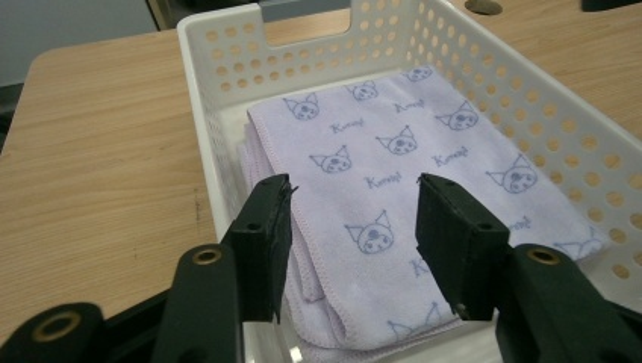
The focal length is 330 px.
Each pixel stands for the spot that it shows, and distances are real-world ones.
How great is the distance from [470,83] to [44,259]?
32.9 centimetres

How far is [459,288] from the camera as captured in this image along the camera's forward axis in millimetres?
78

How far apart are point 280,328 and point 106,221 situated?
0.150 metres

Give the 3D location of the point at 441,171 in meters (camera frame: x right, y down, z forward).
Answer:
(0.081, -0.007, 0.222)

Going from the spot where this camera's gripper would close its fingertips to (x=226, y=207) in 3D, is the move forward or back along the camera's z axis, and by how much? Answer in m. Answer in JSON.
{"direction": "forward", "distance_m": 0.032}

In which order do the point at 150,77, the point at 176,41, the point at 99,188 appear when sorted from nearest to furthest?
the point at 99,188, the point at 150,77, the point at 176,41

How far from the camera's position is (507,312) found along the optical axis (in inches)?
2.74

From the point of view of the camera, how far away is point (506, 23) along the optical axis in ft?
1.338

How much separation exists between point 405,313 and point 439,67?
212 mm

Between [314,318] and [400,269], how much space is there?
0.176 feet

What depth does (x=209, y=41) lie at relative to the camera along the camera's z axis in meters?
0.261

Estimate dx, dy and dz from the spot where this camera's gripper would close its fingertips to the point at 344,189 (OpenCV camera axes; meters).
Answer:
(0.005, -0.002, 0.099)

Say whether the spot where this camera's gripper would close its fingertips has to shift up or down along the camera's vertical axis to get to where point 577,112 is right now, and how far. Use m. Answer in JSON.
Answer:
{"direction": "up", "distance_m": 0.047}

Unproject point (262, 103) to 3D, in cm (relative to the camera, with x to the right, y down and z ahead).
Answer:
(-4.6, -6.1, 25.5)

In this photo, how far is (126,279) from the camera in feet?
0.679

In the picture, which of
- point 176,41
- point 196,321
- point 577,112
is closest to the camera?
point 196,321

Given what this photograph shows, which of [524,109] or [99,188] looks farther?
[99,188]

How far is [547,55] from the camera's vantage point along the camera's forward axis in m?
0.364

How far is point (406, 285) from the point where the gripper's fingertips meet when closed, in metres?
0.087

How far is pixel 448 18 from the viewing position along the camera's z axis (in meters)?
0.260

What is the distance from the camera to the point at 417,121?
251 mm

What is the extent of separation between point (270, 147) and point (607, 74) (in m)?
0.362

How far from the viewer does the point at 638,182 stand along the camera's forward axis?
0.547 ft

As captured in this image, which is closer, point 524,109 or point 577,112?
point 577,112

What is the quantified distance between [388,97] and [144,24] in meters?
1.255

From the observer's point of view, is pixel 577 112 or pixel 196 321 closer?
pixel 196 321

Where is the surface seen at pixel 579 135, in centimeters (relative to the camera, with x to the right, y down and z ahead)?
(14.9, -2.7, 18.8)
